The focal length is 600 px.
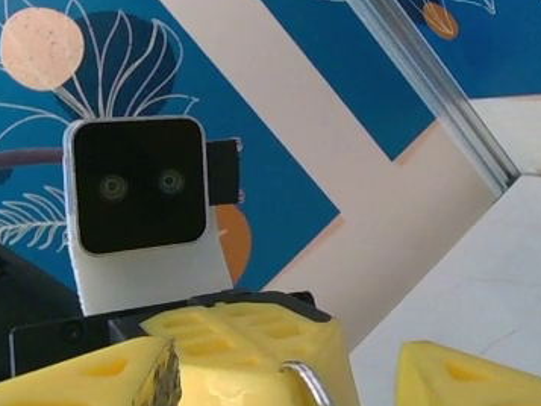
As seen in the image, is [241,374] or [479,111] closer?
[241,374]

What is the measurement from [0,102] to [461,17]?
58.4 cm

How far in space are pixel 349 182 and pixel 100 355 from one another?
0.796 m

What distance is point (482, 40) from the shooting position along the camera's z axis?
2.383ft

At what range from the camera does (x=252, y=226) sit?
837 mm

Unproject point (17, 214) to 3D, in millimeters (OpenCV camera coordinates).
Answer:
(-318, 13, 753)

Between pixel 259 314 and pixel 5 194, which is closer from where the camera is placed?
pixel 259 314

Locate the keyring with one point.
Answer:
[323, 399]

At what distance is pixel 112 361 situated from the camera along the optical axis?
8.3cm

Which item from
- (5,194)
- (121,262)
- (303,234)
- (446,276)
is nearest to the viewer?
(121,262)

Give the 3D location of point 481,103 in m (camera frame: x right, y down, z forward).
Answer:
(0.303, -0.143, 0.842)

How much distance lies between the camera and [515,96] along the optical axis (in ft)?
2.495

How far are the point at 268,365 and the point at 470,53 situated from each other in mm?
738

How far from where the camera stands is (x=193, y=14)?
0.782 meters

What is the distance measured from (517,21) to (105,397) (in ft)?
2.260

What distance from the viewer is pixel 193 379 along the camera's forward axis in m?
0.122

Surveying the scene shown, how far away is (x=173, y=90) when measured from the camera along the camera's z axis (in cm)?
78.7

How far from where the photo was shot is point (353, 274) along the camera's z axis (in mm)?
885
